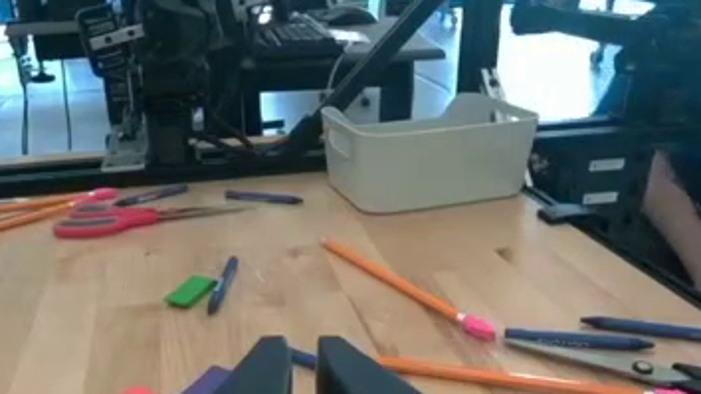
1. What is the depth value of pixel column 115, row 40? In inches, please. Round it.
approximately 21 in
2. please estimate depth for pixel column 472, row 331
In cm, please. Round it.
approximately 44 cm
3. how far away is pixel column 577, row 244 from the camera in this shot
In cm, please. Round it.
approximately 59 cm
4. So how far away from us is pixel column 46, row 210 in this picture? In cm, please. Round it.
approximately 64 cm
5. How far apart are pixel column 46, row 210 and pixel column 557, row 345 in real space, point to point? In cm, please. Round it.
approximately 51 cm
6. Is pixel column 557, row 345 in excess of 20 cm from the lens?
yes
